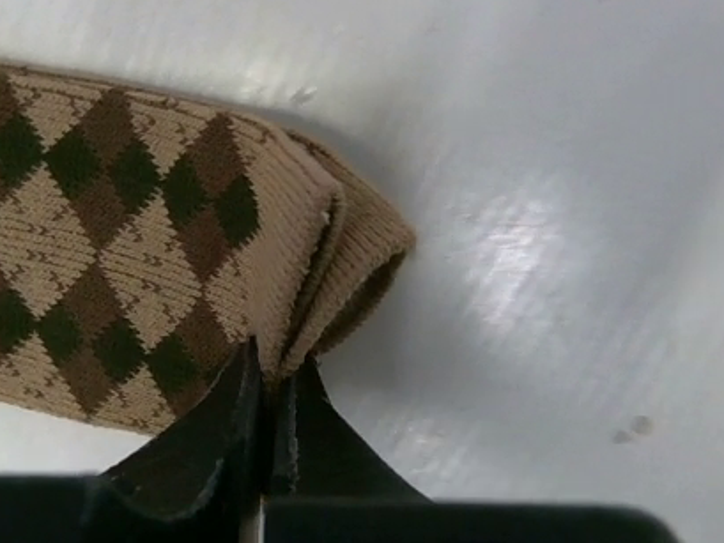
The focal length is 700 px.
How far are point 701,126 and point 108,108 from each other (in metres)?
0.123

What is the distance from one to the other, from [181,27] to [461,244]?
0.077 meters

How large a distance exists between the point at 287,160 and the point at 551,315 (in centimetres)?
6.9

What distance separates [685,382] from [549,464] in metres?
0.036

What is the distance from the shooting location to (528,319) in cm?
15.9

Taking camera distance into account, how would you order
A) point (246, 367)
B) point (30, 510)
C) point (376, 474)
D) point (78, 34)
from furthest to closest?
point (78, 34)
point (246, 367)
point (376, 474)
point (30, 510)

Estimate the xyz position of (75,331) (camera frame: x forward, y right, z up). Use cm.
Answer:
(15.6, -6.7, -1.4)

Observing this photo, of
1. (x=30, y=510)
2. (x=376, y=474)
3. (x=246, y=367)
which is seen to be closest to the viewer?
(x=30, y=510)

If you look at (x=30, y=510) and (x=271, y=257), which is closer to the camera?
(x=30, y=510)

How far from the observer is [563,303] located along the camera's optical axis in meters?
0.157

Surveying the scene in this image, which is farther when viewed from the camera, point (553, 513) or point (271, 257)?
point (271, 257)

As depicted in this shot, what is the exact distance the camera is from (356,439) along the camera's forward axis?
95 millimetres

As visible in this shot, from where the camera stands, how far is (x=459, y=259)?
156 millimetres

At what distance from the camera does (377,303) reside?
0.497ft

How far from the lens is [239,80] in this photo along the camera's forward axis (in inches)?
5.83

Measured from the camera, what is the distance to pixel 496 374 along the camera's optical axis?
0.162 metres

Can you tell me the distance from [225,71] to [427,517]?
0.130m

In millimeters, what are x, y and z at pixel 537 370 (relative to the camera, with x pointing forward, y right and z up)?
(162, 40, -23)

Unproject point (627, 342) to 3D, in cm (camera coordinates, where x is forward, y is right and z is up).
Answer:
(15.9, 5.9, -1.6)

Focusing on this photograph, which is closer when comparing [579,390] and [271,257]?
[271,257]

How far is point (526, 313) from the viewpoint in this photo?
158 mm

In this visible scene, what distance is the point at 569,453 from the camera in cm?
16.6

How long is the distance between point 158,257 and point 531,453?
9.8cm
